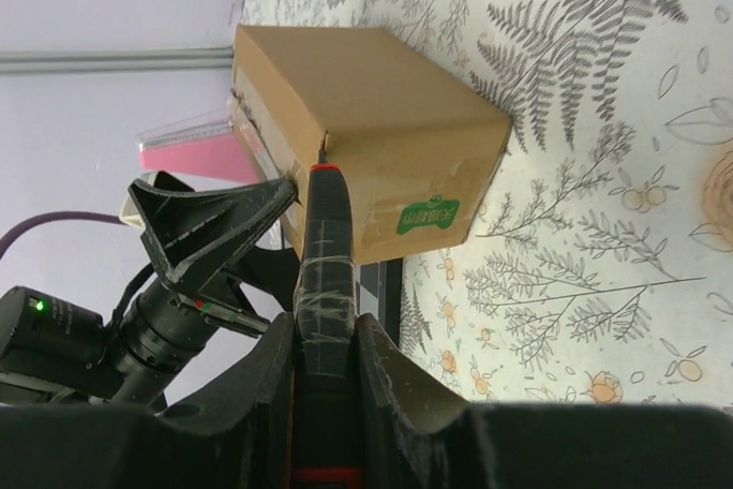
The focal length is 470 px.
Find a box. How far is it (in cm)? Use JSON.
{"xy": [337, 88], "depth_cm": 26.0}
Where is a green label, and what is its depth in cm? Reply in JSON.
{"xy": [428, 213], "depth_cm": 28.4}
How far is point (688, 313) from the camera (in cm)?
19.3
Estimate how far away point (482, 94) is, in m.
0.283
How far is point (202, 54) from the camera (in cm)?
92.3
